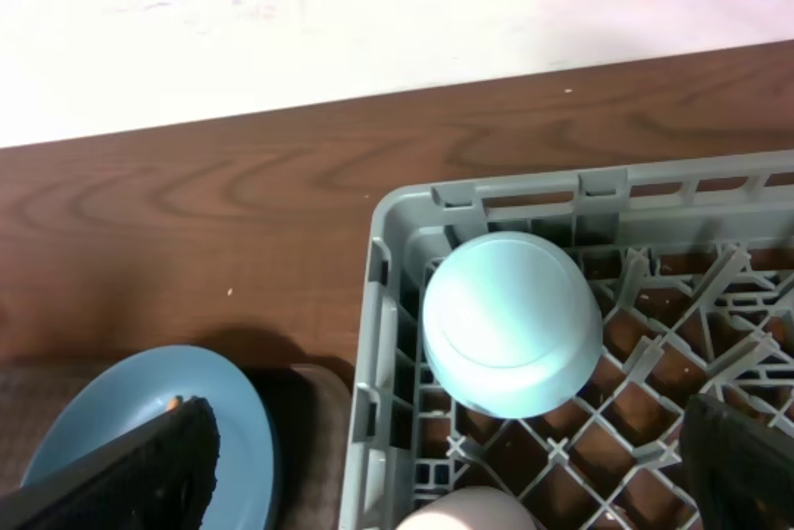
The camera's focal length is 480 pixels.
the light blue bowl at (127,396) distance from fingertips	39.1cm
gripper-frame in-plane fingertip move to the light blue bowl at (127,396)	left 25.5cm / down 18.7cm
